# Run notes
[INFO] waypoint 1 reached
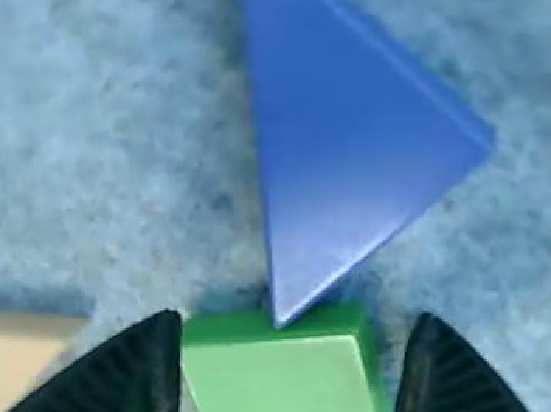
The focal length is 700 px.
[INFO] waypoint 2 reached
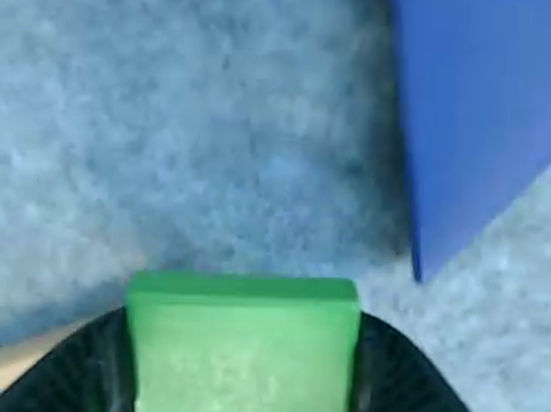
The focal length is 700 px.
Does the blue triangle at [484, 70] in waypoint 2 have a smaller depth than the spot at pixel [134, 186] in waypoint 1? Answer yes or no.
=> yes
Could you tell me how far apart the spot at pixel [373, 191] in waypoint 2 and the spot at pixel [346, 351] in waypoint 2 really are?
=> 2.9 cm
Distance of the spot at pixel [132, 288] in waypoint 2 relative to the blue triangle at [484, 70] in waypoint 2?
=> 6.3 cm
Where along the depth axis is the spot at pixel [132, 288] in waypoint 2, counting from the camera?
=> 11.0 cm
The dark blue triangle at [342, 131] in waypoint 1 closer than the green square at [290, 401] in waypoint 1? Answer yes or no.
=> yes
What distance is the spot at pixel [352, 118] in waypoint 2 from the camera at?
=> 11.9 cm
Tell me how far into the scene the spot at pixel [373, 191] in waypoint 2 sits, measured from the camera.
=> 12.5 cm
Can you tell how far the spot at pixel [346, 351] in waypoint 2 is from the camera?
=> 11.2 cm
